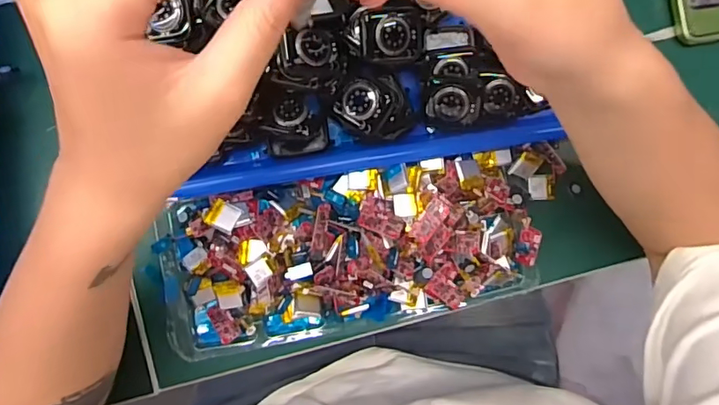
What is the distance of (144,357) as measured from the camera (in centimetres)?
37.2

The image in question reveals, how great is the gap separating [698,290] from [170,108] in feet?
0.971

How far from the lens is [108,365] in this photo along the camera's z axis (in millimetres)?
302

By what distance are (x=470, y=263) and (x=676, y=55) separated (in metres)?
0.239

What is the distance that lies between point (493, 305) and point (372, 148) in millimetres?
286

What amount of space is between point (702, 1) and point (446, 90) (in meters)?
0.217

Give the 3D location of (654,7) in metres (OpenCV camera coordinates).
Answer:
(0.229, -0.152, 0.399)

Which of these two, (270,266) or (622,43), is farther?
(270,266)

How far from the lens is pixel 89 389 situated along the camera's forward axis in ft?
0.953

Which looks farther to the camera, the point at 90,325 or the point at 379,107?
the point at 379,107

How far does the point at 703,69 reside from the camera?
40.2 cm

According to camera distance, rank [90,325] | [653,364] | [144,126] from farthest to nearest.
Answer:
1. [653,364]
2. [90,325]
3. [144,126]

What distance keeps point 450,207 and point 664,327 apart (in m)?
0.146

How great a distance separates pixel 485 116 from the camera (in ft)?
1.203

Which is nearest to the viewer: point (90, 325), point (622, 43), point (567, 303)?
point (622, 43)

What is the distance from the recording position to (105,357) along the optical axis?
0.291 metres

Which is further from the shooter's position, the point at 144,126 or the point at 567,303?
the point at 567,303

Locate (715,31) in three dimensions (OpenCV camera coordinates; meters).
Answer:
(0.270, -0.130, 0.390)

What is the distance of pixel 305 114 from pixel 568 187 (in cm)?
20.3

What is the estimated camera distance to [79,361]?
10.77 inches

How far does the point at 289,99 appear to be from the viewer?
345 mm

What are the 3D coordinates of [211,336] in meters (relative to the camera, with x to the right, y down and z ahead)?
(-0.108, 0.097, 0.375)

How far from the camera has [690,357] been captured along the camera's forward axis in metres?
0.277
